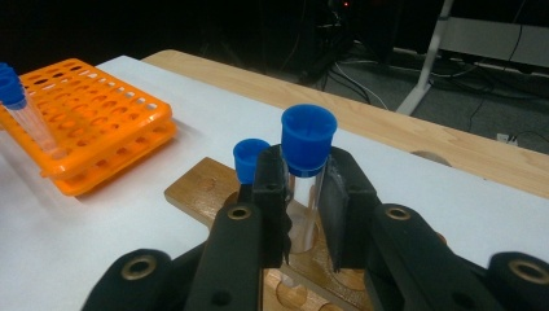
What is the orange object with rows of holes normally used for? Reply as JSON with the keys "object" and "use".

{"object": "orange rack", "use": "holding tubes upright"}

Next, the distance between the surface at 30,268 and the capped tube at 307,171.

25.8 centimetres.

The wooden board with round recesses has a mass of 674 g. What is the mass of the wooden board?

674 g

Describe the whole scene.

A black gripper is holding a clear tube with a blue cap above a wooden board with round recesses. Another blue-capped tube is just behind it, and an orange rack holding blue-capped tubes sits to the left on a white surface. Beyond the table's edge, cables and a pale metal stand can be seen in a dark background.

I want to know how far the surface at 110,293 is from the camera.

4.9 centimetres.

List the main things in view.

Capped tubes, orange rack, wooden board, black gripper, table, cables

